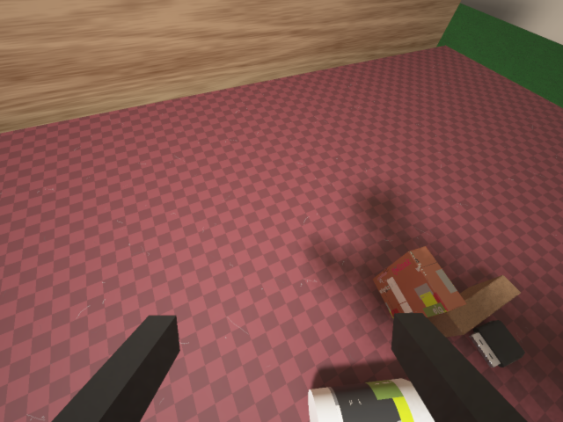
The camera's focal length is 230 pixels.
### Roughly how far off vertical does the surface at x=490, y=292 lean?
90°

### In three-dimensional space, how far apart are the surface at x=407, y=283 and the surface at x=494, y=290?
91 mm

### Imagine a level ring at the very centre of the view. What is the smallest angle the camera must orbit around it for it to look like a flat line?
57°

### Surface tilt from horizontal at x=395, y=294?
90°

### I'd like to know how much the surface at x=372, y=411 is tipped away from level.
21°

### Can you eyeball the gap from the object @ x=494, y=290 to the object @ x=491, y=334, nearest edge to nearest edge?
12 mm

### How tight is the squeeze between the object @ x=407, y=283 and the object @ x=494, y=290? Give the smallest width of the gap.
7 mm

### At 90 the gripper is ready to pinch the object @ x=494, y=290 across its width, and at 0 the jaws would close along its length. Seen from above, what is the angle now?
26°

